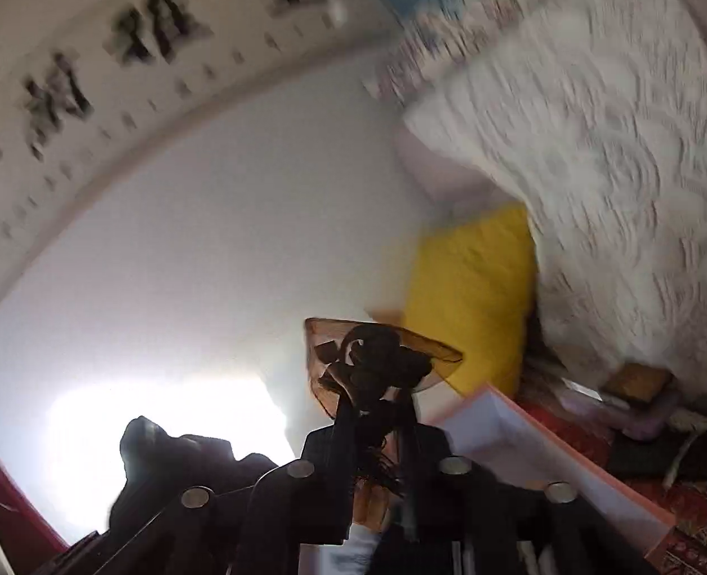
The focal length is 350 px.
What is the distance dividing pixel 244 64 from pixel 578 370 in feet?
3.468

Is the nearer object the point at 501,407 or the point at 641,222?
the point at 641,222

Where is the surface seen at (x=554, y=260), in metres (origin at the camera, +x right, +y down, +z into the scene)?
(0.319, -0.049, 0.485)

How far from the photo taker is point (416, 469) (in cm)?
7.7

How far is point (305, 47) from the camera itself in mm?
803

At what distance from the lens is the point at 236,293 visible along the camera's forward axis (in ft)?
2.593

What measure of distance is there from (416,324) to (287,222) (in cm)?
38.3

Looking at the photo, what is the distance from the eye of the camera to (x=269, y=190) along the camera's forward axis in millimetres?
793

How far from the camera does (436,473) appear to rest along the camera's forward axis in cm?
7.4

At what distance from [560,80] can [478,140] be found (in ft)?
0.654

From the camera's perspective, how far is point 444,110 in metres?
0.518

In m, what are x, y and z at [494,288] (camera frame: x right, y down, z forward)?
(0.238, -0.001, 0.553)

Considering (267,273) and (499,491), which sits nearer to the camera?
(499,491)

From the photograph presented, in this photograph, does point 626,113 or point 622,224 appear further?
point 622,224

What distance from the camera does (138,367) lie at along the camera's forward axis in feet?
2.408

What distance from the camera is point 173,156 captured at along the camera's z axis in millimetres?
733

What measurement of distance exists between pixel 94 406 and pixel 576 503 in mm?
1030

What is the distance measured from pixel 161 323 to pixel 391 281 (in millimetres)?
585

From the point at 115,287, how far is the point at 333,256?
0.560 meters

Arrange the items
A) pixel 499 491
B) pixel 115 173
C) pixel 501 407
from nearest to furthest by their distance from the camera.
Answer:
pixel 499 491, pixel 501 407, pixel 115 173

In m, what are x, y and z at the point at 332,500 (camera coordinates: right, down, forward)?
(-0.006, 0.050, 0.070)

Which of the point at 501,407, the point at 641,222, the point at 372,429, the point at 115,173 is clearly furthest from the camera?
the point at 115,173

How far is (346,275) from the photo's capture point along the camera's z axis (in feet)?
2.784
